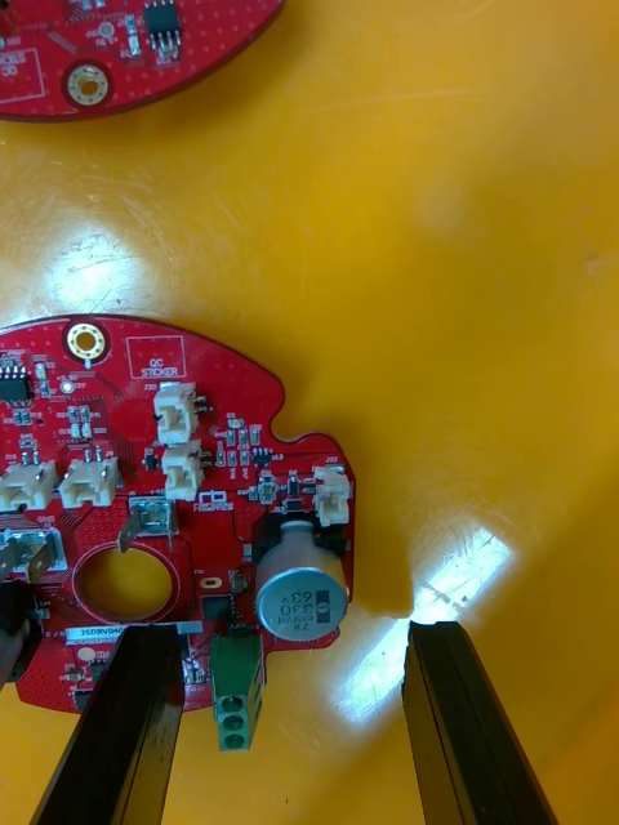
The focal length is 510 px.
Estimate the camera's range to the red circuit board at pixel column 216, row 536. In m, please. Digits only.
0.099
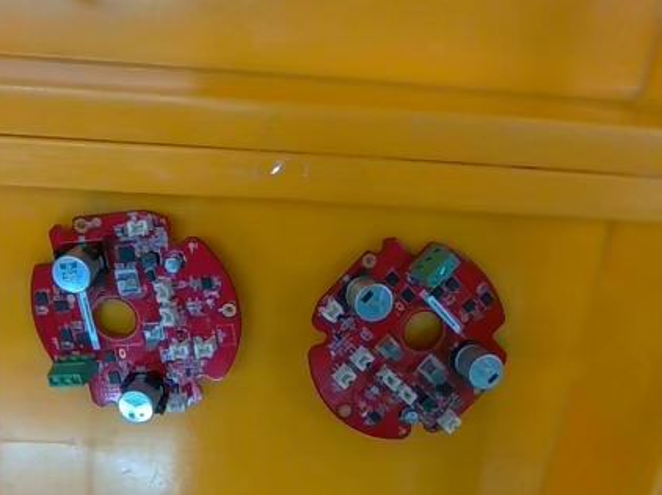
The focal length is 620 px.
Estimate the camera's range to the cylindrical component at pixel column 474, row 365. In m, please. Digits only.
0.264
